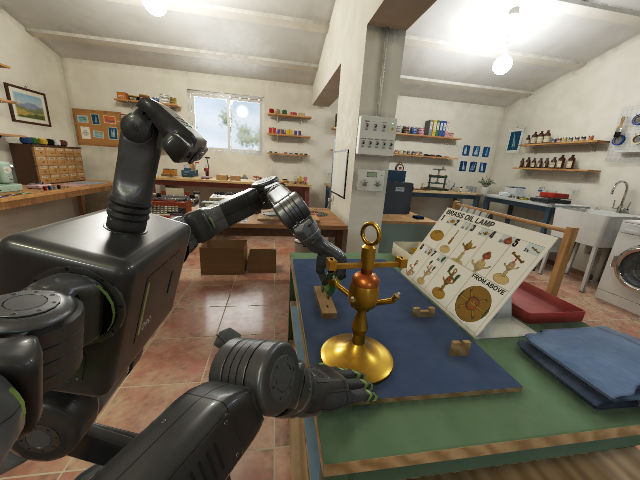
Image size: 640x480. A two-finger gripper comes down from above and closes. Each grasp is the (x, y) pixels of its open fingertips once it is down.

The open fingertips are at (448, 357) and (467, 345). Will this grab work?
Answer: Yes

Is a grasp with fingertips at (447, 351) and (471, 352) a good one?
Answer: Yes

